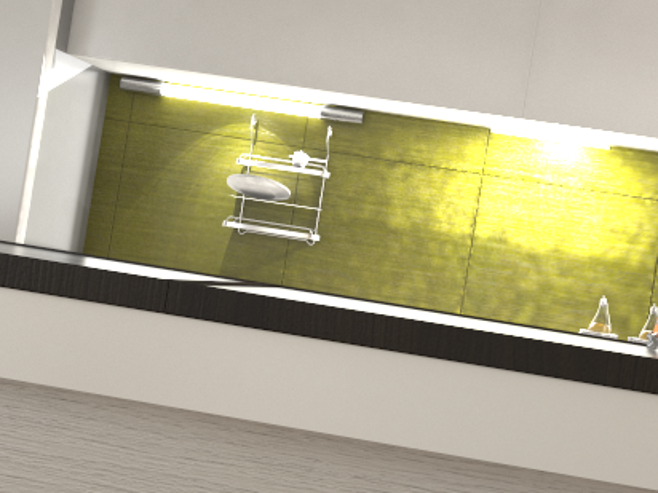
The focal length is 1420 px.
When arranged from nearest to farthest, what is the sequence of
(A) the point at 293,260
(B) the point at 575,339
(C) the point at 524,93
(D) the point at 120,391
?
(D) the point at 120,391, (B) the point at 575,339, (C) the point at 524,93, (A) the point at 293,260

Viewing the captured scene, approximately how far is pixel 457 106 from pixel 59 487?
5.29 feet

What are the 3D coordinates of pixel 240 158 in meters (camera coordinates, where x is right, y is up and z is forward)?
(-0.25, 0.25, 4.04)

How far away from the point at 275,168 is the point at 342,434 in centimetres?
191

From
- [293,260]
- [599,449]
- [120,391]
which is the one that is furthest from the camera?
[293,260]

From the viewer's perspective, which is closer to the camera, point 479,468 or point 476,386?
point 476,386

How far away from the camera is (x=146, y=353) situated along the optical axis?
2.25 meters

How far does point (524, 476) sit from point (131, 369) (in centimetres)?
66

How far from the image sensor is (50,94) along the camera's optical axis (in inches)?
150

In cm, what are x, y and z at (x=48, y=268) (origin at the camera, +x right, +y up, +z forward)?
(-44, -4, 229)

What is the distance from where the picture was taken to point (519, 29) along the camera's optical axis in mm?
3631

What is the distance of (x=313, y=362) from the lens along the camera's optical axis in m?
2.20

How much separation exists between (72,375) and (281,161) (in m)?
1.89

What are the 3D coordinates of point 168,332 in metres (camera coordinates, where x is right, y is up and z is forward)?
(-0.25, -0.14, 2.25)

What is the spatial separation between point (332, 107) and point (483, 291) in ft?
2.21

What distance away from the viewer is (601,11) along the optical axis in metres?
3.59

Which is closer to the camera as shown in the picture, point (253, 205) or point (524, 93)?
point (524, 93)

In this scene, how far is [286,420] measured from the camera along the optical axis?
2204 millimetres

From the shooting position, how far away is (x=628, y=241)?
388cm

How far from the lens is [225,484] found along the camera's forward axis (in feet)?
7.98

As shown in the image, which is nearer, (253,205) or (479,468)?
(479,468)

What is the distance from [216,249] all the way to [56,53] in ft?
2.35

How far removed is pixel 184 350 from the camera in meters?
2.24
